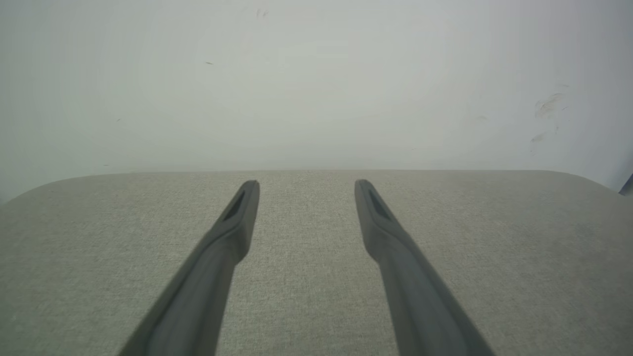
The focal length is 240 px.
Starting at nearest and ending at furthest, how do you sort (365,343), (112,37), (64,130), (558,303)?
(365,343) < (558,303) < (112,37) < (64,130)

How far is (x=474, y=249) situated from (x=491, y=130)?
0.49m

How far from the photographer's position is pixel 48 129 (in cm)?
51.2

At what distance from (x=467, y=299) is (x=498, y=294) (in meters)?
0.04

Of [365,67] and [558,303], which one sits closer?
[558,303]

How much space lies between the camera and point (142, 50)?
1.514 ft

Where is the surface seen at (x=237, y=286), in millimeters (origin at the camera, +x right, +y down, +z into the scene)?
(-72, 108, 221)

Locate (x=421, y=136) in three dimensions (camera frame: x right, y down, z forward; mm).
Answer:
(268, -82, 613)

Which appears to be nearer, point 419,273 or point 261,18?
point 419,273

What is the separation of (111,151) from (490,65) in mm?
898

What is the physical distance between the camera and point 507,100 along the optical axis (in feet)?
1.95

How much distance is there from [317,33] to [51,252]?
0.52 metres

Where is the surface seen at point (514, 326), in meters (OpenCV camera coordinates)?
(0.171, 0.136, 0.198)

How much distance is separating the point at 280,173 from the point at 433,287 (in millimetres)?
380

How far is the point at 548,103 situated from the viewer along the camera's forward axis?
0.61m

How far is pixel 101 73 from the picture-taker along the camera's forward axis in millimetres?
472

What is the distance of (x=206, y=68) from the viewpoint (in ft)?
1.60

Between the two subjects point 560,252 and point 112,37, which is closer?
point 560,252

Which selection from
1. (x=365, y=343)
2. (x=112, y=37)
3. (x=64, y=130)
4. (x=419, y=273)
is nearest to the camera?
(x=419, y=273)

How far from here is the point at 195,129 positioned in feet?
1.78

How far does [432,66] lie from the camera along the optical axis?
0.54 meters

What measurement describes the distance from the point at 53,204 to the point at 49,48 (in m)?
0.34

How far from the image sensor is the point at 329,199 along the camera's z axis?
348 mm
